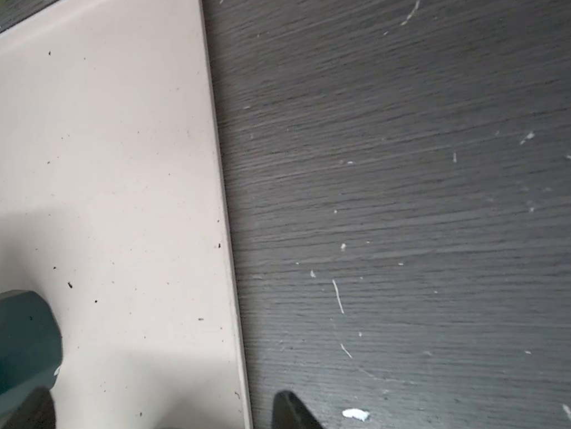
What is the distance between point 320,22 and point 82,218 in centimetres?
20.1

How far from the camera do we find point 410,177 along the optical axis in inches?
8.32

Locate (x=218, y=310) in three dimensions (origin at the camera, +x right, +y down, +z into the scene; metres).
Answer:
(-0.043, 0.056, 0.234)

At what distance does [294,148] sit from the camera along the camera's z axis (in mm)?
221

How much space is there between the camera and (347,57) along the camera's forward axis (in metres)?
0.21

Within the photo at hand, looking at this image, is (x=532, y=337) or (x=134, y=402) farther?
(x=134, y=402)

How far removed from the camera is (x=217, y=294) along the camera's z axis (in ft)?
0.77

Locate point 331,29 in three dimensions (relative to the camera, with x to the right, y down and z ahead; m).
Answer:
(0.022, -0.092, 0.214)

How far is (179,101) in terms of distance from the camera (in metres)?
0.23

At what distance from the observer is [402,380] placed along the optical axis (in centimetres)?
21.7

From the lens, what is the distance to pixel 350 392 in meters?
0.22

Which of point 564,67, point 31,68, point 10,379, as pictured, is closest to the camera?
point 564,67

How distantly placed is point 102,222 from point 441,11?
0.23 meters

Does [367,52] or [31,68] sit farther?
[31,68]

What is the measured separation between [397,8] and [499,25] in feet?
0.14

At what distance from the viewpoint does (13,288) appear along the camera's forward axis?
0.28m

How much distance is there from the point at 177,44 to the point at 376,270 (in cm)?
17.0

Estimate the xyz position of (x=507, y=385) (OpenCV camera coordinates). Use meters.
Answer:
(0.090, 0.069, 0.209)

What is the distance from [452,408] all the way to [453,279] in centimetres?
5.7

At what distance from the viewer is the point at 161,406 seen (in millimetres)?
246

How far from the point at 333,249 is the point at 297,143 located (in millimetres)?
58

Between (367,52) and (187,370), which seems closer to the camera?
(367,52)

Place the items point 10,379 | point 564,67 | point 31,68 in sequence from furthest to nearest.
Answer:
point 31,68 → point 10,379 → point 564,67
